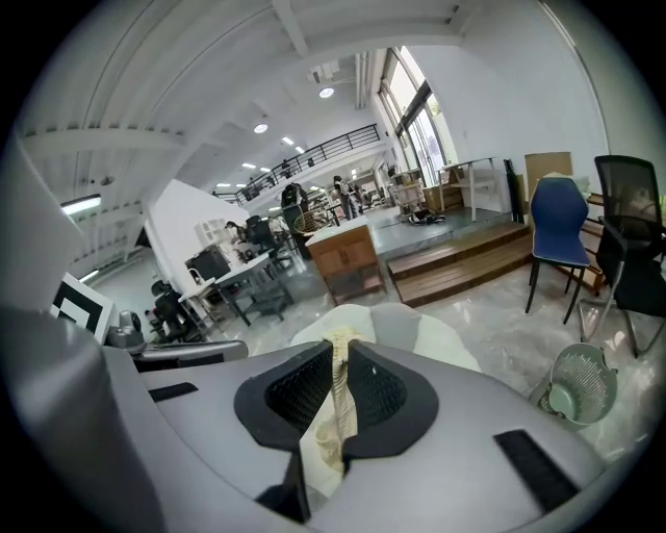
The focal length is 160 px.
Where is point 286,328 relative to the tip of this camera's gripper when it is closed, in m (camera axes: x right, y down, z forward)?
(-0.599, 0.662, 1.550)

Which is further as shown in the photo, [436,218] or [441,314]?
[436,218]

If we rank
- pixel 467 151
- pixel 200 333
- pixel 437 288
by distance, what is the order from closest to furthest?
pixel 437 288 < pixel 467 151 < pixel 200 333

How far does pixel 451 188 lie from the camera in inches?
91.09

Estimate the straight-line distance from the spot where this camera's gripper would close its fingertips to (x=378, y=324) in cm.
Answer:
69.9

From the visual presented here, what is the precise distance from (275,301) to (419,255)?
71.81 inches

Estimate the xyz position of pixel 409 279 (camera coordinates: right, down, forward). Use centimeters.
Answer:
(67.3, 13.9, 145.5)

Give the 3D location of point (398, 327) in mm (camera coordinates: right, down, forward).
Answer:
(278, 299, 704)

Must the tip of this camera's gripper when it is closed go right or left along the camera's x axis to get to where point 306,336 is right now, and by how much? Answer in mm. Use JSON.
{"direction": "left", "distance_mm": 147}

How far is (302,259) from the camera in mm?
2933

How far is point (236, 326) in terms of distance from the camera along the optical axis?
2122mm

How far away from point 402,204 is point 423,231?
4.741 ft

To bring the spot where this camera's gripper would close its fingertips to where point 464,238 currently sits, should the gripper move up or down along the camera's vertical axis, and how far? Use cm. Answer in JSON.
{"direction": "up", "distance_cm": 34.9}

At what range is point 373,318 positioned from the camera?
0.757m

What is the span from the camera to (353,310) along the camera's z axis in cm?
77.3

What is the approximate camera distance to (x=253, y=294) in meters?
2.134

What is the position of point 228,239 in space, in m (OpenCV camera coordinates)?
(-3.447, -0.780, 4.220)

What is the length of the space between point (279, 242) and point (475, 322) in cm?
318.1

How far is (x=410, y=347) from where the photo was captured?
66.3 cm

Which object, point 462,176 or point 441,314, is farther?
point 462,176

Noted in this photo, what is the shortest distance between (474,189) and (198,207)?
19.540 ft

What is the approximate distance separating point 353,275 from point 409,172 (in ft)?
8.548

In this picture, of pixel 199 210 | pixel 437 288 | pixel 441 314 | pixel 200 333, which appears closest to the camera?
pixel 441 314

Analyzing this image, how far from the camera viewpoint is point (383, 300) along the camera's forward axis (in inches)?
58.95

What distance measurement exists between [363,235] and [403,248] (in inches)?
26.12

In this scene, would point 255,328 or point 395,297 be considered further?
point 255,328

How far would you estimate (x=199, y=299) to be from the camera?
1.912 metres
